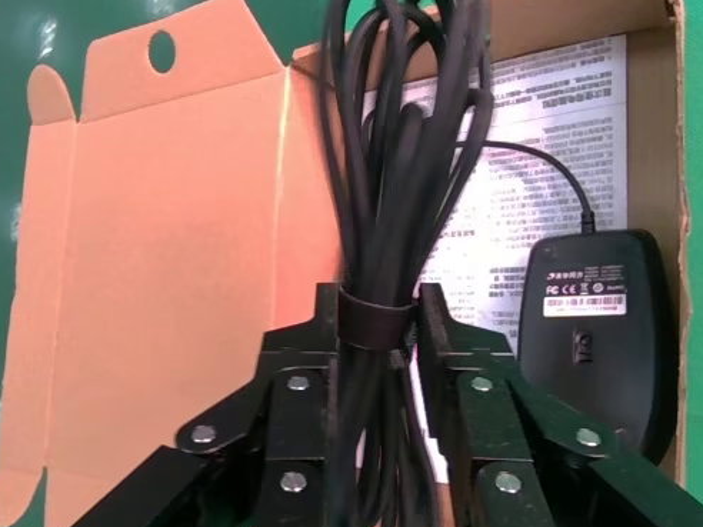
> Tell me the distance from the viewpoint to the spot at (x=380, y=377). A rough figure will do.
I'd say 0.16 m.
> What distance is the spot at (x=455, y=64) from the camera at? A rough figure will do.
0.15 m, roughly.
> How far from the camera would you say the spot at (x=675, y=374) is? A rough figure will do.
Roughly 0.21 m from the viewpoint.
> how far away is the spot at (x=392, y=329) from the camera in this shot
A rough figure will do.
Depth: 0.16 m.
